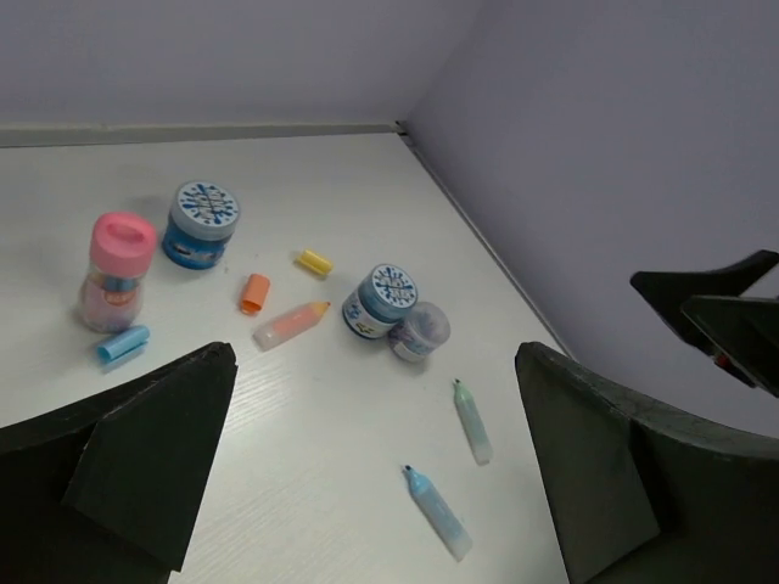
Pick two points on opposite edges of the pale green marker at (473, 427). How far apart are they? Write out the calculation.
Physical span ≈ 10.7 cm
Endpoints: (455, 378), (487, 463)
Apparent span = sqrt((487 - 455)^2 + (463 - 378)^2) = 91 px
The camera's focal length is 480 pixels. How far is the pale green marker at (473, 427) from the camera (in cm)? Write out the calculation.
Depth = focal length * physical span / apparent span = 480 * 10.7 / 91 = 56.4 cm
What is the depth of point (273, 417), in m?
0.457
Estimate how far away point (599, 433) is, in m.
0.092
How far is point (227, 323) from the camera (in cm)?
48.6
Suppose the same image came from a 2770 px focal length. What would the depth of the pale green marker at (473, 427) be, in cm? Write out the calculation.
Depth = focal length * physical span / apparent span = 2770 * 10.7 / 91 = 325.7 cm
